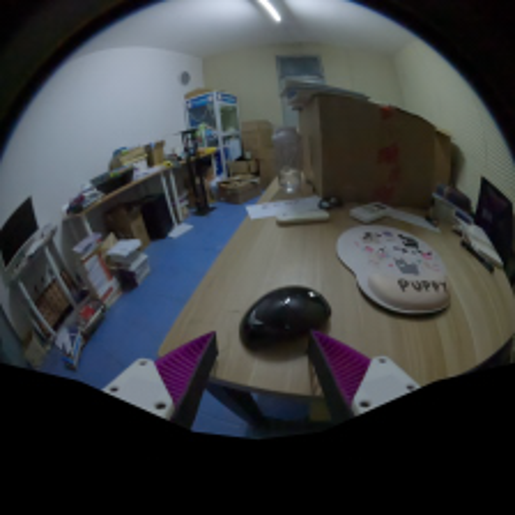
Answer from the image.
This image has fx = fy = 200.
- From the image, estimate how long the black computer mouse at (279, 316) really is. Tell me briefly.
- It measures roughly 0.100 m.
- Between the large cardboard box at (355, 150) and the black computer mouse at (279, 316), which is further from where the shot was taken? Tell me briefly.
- The large cardboard box.
